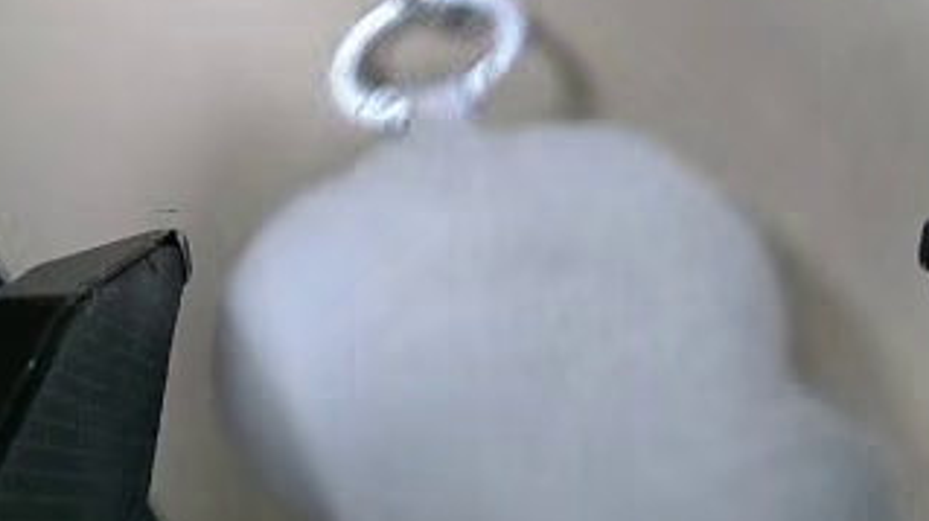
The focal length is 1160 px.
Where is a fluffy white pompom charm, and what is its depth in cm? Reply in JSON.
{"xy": [566, 458], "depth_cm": 8.9}
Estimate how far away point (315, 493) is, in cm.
9.2
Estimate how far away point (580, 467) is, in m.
0.089
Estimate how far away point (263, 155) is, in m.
0.134
